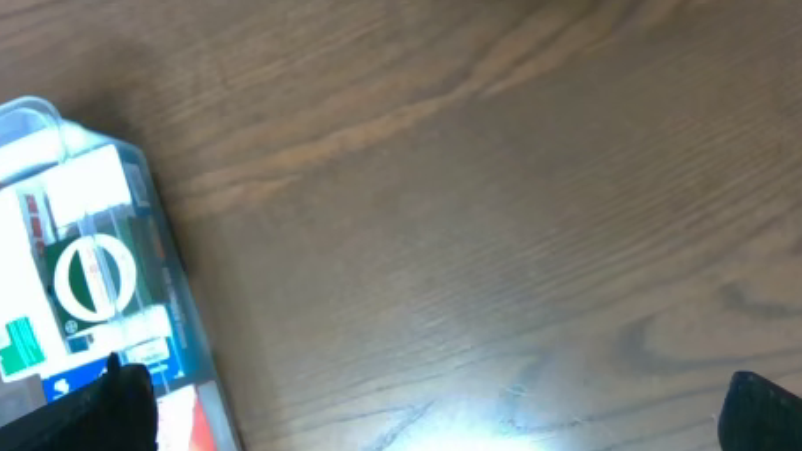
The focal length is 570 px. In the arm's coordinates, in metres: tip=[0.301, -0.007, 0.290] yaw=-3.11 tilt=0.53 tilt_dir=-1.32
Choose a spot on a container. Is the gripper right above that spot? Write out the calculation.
Container: at (32, 263)
Going straight down, the gripper lands at: (494, 294)
Offset right in the image ≈ -0.304 m
Offset up in the image ≈ 0.019 m
Image right, in the arm's axes = (cos(yaw), sin(yaw)) = (cos(-3.11), sin(-3.11)) = (-1.000, -0.032)
Image up, in the arm's axes = (-sin(yaw), cos(yaw)) = (0.032, -1.000)
Move = offset right × image right + offset up × image up = -0.304 × (-1.000, -0.032) + 0.019 × (0.032, -1.000) = (0.305, -0.009) m
Goal = tip + move = (0.301, -0.007) + (0.305, -0.009) = (0.606, -0.016) m
Distance to move = √(0.305² + (-0.009)²) = 0.305 m
Lined up (within 0.02 m)? 0.305 ≥ 0.02, so no
